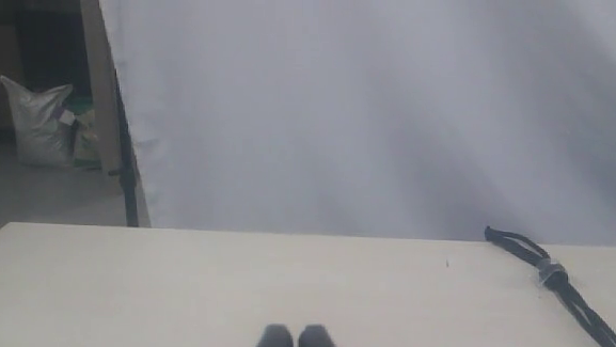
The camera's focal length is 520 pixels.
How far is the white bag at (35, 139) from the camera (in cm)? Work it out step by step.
True span: about 41.6 cm
Edges: (35, 164), (36, 93)
Apparent span = sqrt((36 - 35)^2 + (164 - 93)^2) = 71 px
Depth = focal length * true span / apparent span = 520 * 41.6 / 71 = 304.7 cm
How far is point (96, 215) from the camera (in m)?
2.539
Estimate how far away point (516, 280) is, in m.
0.639
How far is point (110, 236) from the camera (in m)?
0.730
